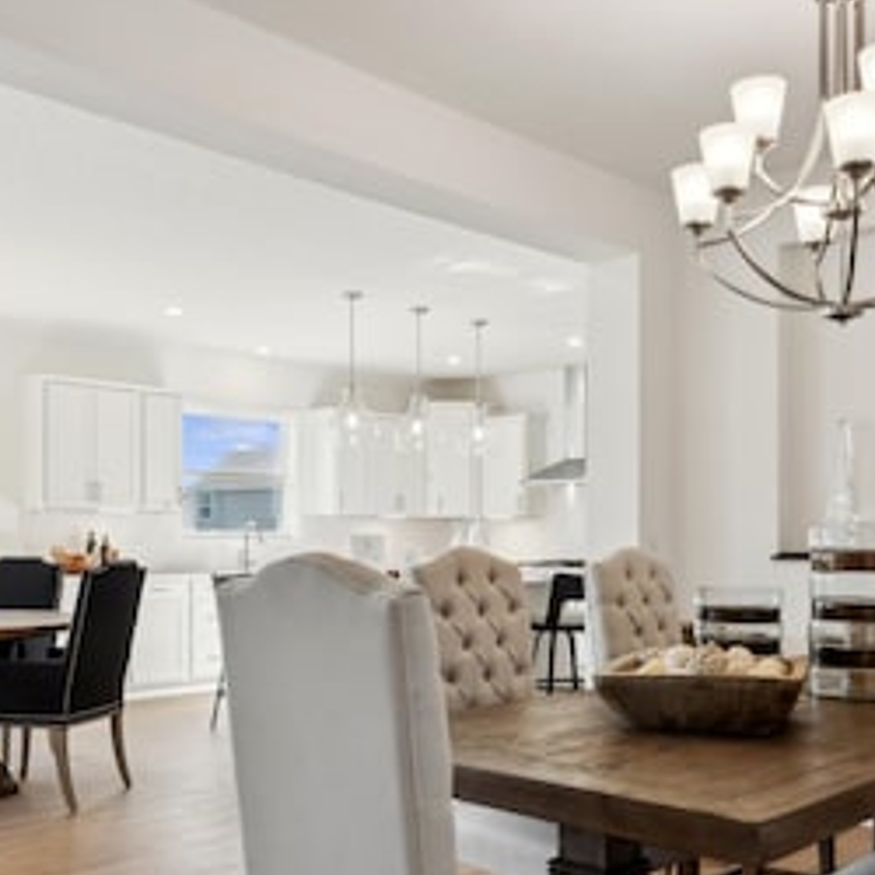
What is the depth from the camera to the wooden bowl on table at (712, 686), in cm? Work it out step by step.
Edges: (594, 686), (800, 696)
Actual size parallel to the image plane ≈ 36.7 cm
Apparent size = √((800 − 594)² + (696 − 686)²) = 206 px
Focal length ≈ 1140 px
Depth = focal length × actual size / apparent size = 1140 × 36.7 / 206 = 203.1 cm
